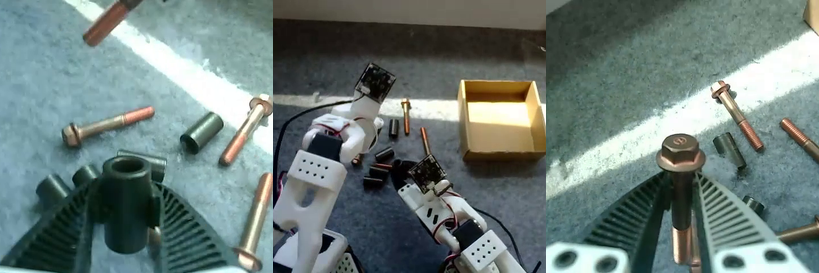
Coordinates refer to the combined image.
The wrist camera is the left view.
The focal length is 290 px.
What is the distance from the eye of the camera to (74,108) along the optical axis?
0.235 metres

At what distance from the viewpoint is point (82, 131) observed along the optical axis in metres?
0.209

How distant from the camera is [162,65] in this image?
10.84 inches

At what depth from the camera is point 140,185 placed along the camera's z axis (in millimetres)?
110

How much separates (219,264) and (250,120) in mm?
171

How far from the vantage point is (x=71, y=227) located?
0.311 feet

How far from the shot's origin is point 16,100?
236 mm

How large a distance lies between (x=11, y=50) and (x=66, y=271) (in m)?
0.245

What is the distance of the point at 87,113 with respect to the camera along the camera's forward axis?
9.20 inches

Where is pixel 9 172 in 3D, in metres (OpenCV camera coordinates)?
(-0.085, 0.024, 0.198)

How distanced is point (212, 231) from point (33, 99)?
191 millimetres

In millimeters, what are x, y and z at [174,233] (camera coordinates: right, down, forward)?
(12, 31, 93)

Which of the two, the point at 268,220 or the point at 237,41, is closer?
the point at 268,220

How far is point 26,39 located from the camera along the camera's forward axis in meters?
0.283

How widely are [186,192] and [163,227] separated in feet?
0.340

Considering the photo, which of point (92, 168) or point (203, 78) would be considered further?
point (203, 78)
